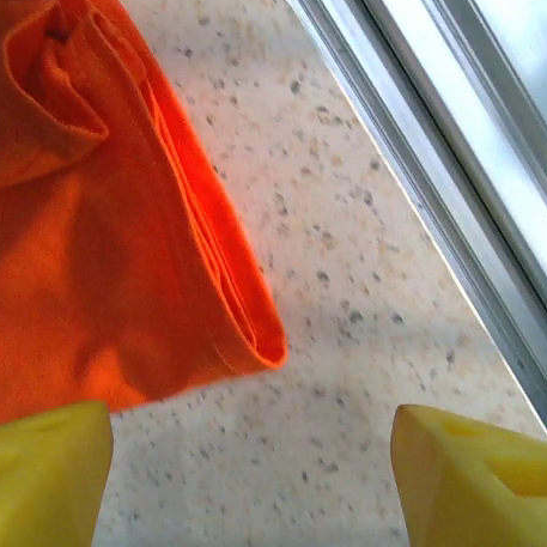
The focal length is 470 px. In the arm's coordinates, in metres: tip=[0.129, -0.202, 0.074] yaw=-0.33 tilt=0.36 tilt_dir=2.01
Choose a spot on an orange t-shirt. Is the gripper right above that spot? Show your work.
Orange t-shirt: at (56, 254)
Spot straight below the gripper: (302, 322)
Offset right in the picture ≈ -0.086 m
Offset up in the picture ≈ 0.021 m
Picture right, in the arm's axes = (cos(yaw), sin(yaw)) = (cos(-0.33), sin(-0.33)) = (0.946, -0.324)
Picture up, in the arm's axes = (-sin(yaw), cos(yaw)) = (0.324, 0.946)
Move = offset right × picture right + offset up × picture up = -0.086 × (0.946, -0.324) + 0.021 × (0.324, 0.946) = (-0.075, 0.048) m
Target = tip + move = (0.129, -0.202) + (-0.075, 0.048) = (0.054, -0.154) m
Length of the move = √((-0.075)² + 0.048²) = 0.089 m
Lined up (within 0.02 m)? 0.089 ≥ 0.02, so no
